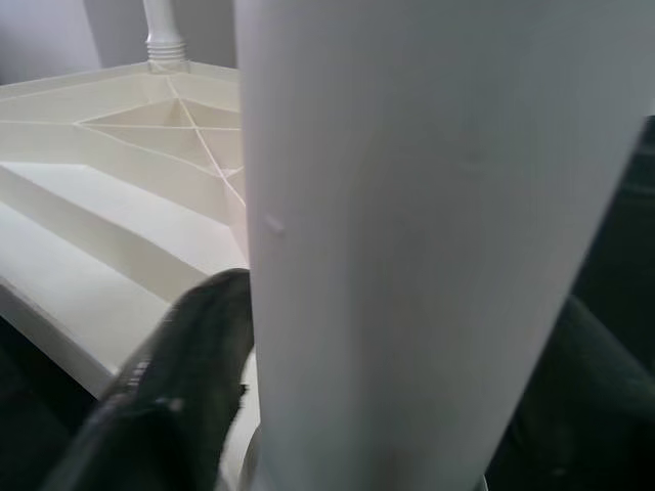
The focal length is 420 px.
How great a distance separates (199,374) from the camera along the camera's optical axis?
0.062 meters

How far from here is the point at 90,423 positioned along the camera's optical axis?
0.191 ft

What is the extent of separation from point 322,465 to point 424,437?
0.70 inches

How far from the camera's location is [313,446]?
0.215 feet

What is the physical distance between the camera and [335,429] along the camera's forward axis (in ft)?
0.203

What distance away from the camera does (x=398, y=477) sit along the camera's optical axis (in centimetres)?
6.3

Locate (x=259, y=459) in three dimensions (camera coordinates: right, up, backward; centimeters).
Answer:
(-1.3, -4.2, -7.9)

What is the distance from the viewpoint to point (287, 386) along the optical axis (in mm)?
65

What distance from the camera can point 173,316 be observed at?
6.8cm

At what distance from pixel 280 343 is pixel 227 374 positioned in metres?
0.011

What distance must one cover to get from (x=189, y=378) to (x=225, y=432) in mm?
13

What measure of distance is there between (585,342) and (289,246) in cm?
4.6

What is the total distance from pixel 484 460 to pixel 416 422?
0.018 metres

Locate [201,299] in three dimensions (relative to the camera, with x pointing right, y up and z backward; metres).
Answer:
(-0.022, -0.010, -0.072)

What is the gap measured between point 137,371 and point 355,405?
0.104 ft

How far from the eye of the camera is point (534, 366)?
0.063 m

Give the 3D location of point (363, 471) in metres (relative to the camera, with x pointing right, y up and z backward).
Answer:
(0.006, -0.036, -0.064)

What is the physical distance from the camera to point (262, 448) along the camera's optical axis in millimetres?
77
